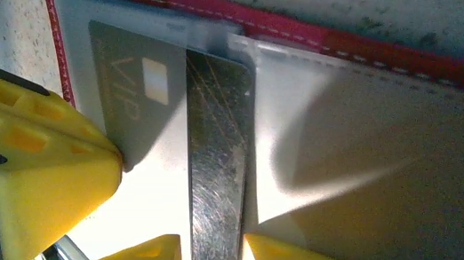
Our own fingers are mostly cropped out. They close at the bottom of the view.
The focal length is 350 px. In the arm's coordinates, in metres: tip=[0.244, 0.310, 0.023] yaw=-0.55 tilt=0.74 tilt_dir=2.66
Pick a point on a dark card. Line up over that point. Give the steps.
Dark card: at (219, 153)
Spot straight below the gripper: (225, 239)
Gap right in the image ≈ -0.001 m
Gap up in the image ≈ 0.027 m
Image right, in the arm's axes = (cos(yaw), sin(yaw)) = (cos(-0.55), sin(-0.55)) = (0.853, -0.523)
Image up, in the arm's axes = (-sin(yaw), cos(yaw)) = (0.523, 0.853)
Move = gap right × image right + gap up × image up = -0.001 × (0.853, -0.523) + 0.027 × (0.523, 0.853) = (0.013, 0.024) m
Goal = tip + move = (0.244, 0.310) + (0.013, 0.024) = (0.257, 0.334) m
Length of the move = √(0.013² + 0.024²) = 0.027 m
Already lined up (within 0.02 m)? 0.027 ≥ 0.02, so no
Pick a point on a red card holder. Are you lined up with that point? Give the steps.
Red card holder: at (383, 55)
Spot straight below the gripper: (225, 239)
Gap right in the image ≈ 0.028 m
Gap up in the image ≈ 0.057 m
Image right, in the arm's axes = (cos(yaw), sin(yaw)) = (cos(-0.55), sin(-0.55)) = (0.853, -0.523)
Image up, in the arm's axes = (-sin(yaw), cos(yaw)) = (0.523, 0.853)
Move = gap right × image right + gap up × image up = 0.028 × (0.853, -0.523) + 0.057 × (0.523, 0.853) = (0.054, 0.034) m
Goal = tip + move = (0.244, 0.310) + (0.054, 0.034) = (0.298, 0.344) m
Length of the move = √(0.054² + 0.034²) = 0.064 m
Lined up (within 0.02 m)? 0.064 ≥ 0.02, so no
